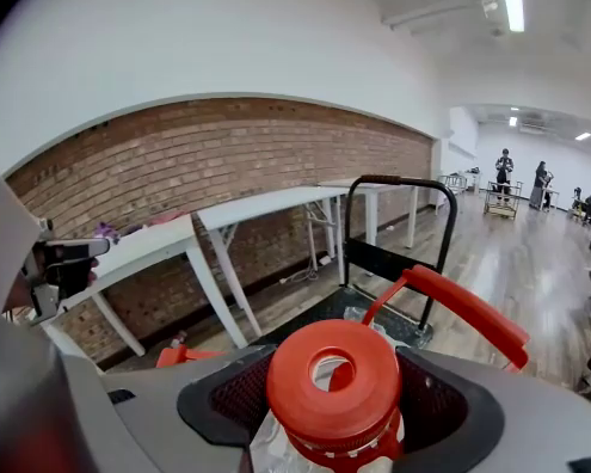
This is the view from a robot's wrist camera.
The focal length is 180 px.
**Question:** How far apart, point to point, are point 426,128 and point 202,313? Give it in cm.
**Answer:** Around 364.1 centimeters

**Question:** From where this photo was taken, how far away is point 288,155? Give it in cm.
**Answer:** Around 139.0 centimeters

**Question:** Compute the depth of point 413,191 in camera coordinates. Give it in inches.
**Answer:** Around 58.6 inches

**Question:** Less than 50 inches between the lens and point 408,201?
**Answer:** No

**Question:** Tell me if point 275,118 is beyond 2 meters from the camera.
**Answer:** No

